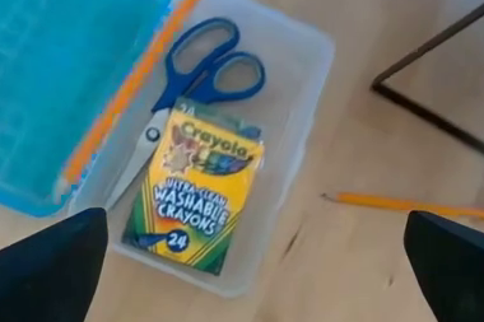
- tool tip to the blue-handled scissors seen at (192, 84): 10 in
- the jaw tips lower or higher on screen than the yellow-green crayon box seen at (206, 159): lower
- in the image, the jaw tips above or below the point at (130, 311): above
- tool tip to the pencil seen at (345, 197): 10 in
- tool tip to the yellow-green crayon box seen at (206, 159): 7 in
